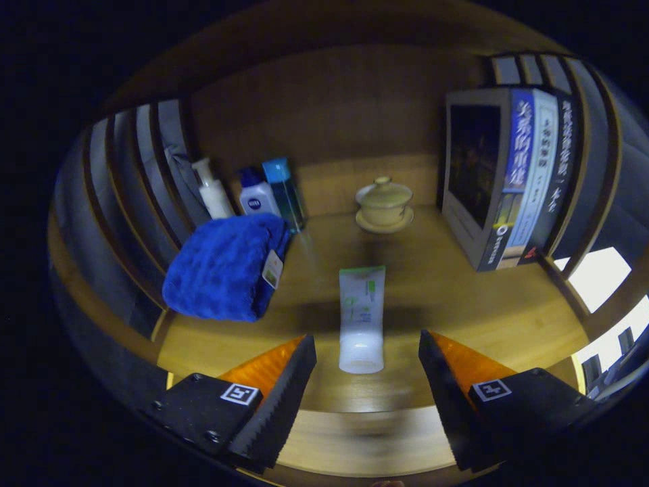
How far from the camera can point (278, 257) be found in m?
0.31

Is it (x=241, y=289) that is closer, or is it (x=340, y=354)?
(x=340, y=354)

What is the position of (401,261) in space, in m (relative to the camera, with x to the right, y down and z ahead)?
(0.103, 0.027, 0.282)

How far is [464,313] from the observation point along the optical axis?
0.19 m

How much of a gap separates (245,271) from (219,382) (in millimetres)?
187

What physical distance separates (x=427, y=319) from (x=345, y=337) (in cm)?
8.9

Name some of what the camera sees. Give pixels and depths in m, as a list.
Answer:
- pump bottle [213, 193]: 0.369 m
- blue-and-white bottle [256, 196]: 0.362 m
- wooden countertop [470, 305]: 0.195 m
- saucer [385, 228]: 0.330 m
- teal box [284, 193]: 0.354 m
- folded blue towel [223, 267]: 0.260 m

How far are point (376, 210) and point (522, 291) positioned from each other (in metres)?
0.24

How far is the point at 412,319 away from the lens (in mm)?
205

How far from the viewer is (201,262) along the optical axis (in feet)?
0.90

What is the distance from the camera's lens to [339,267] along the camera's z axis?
301 millimetres

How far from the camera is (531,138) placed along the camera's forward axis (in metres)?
0.11

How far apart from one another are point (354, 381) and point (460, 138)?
338 millimetres

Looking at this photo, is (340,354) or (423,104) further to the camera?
(423,104)

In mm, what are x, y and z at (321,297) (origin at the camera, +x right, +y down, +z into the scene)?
(-5, 75, 262)

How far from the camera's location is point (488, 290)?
20.2 cm

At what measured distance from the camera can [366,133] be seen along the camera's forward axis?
0.32 meters

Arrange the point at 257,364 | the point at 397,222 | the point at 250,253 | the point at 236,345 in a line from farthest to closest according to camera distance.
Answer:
the point at 397,222 > the point at 250,253 > the point at 236,345 > the point at 257,364
